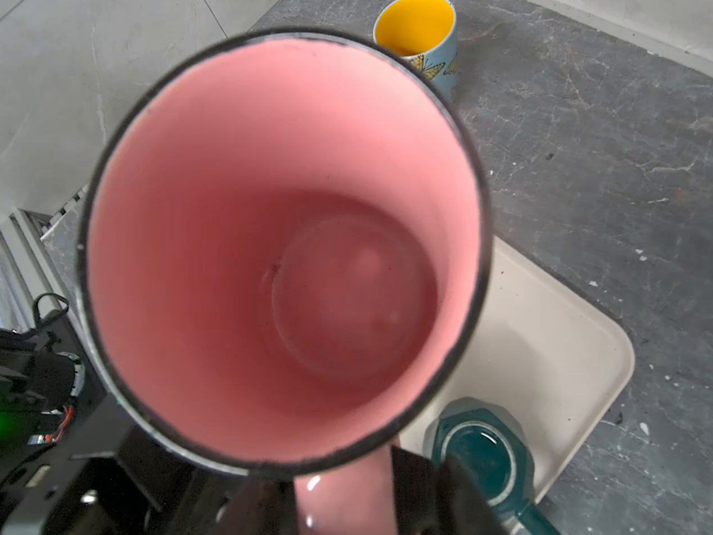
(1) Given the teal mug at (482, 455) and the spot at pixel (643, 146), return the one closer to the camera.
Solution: teal mug at (482, 455)
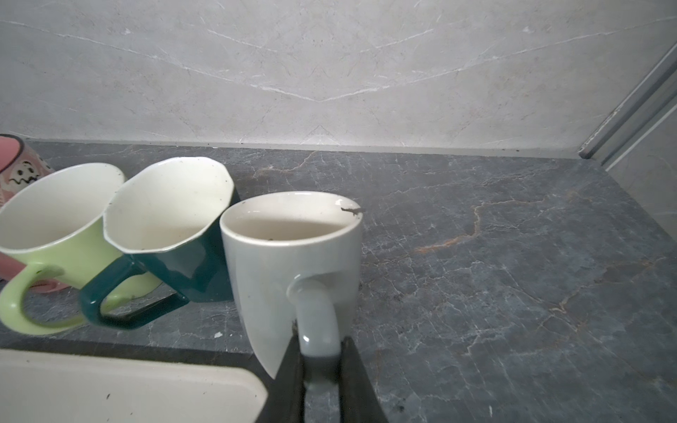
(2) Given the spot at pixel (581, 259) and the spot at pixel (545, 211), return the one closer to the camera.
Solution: spot at pixel (581, 259)
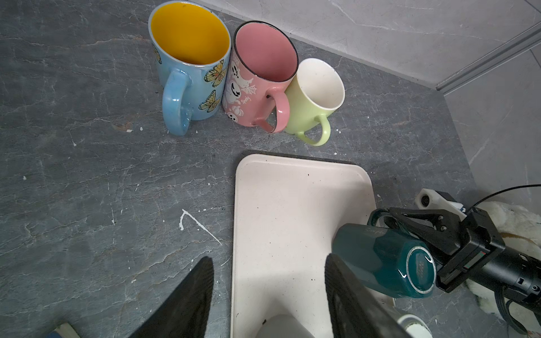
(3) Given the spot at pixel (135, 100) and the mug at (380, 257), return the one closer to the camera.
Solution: mug at (380, 257)
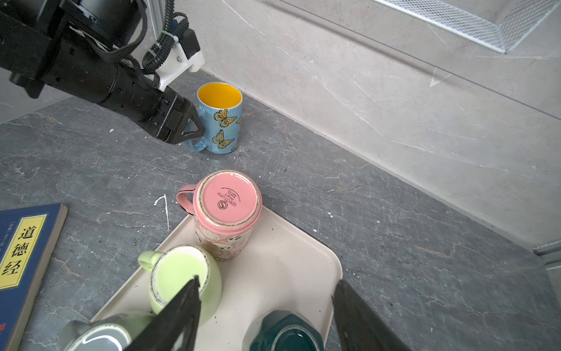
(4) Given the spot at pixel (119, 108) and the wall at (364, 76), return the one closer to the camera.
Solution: spot at pixel (119, 108)
